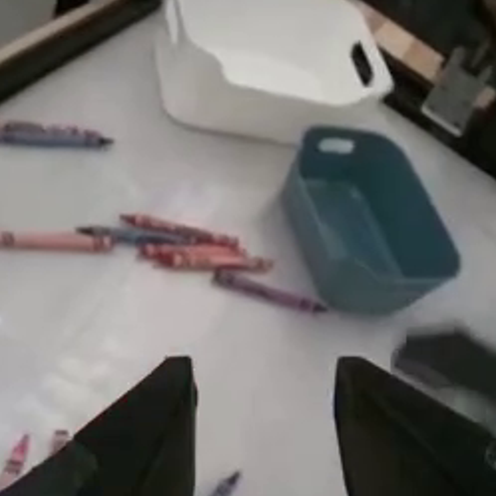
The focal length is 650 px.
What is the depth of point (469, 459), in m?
0.070
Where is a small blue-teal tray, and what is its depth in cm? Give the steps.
Location: (371, 222)
Opposite edges: (311, 128), (406, 305)
Size in pixels = √((406 - 311)² + (305 - 128)²) = 201 px
Physical size ≈ 16.7 cm
Depth = focal length · physical size / size in pixels = 650 · 16.7 / 201 = 54.0 cm
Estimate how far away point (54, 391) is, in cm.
37.7
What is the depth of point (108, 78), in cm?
56.4
